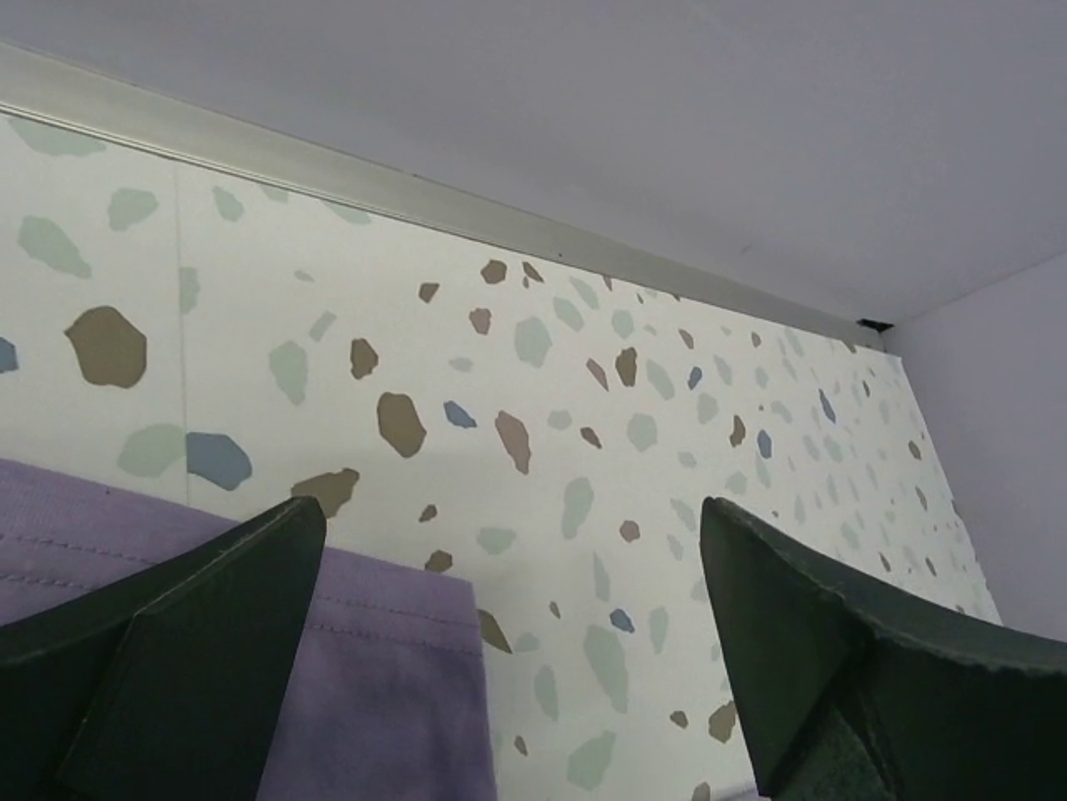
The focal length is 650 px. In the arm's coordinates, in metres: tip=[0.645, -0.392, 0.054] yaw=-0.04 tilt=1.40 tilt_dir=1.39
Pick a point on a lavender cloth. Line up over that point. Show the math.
Lavender cloth: at (384, 718)
Spot straight below the gripper: (425, 549)
Offset right in the picture ≈ -0.006 m
Offset up in the picture ≈ -0.041 m
Picture right, in the arm's axes = (cos(yaw), sin(yaw)) = (cos(-0.04), sin(-0.04)) = (0.999, -0.040)
Picture up, in the arm's axes = (-sin(yaw), cos(yaw)) = (0.040, 0.999)
Move = offset right · picture right + offset up · picture up = -0.006 · (0.999, -0.040) + (-0.041) · (0.040, 0.999) = (-0.008, -0.041) m
New position = tip + move = (0.645, -0.392) + (-0.008, -0.041) = (0.637, -0.433) m
Distance to move = √((-0.008)² + (-0.041)²) = 0.042 m
Already lined up (within 0.02 m)? 0.042 ≥ 0.02, so no
